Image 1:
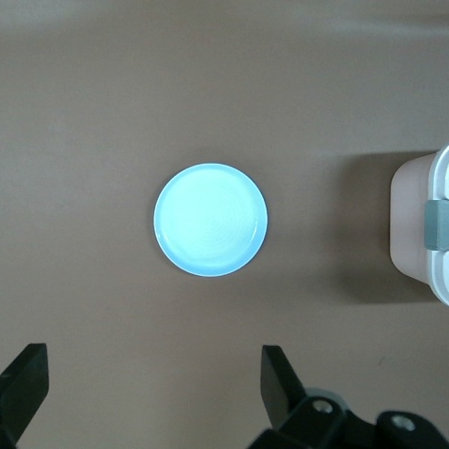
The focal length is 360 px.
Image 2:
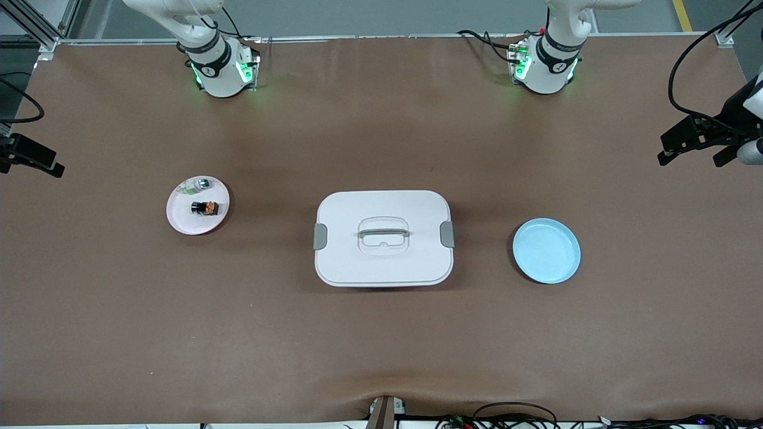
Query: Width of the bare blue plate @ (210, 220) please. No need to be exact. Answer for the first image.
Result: 19 centimetres
